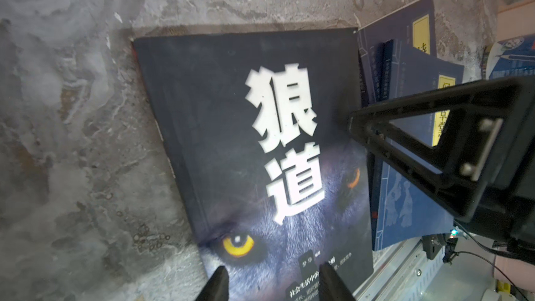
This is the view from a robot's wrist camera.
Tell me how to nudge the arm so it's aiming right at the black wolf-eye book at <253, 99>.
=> left 12 millimeters, up 62 millimeters
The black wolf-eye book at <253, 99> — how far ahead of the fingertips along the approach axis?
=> 55 millimeters
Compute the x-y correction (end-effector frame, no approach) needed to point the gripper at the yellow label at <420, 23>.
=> right 145 millimeters, up 106 millimeters
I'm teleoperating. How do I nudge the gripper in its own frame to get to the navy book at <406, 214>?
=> right 137 millimeters, down 58 millimeters, forward 101 millimeters
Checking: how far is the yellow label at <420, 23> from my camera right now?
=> 202 millimeters
